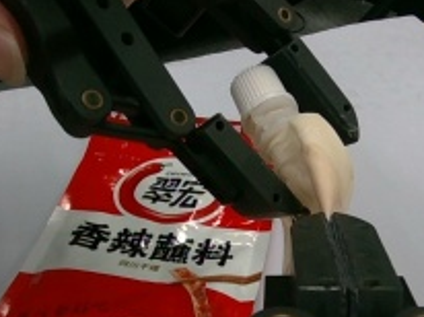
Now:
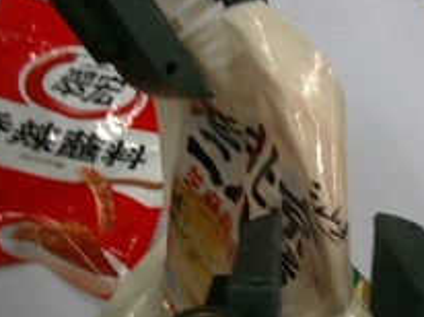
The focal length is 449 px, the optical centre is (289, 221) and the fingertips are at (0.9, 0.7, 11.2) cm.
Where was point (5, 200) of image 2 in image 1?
[109, 307]
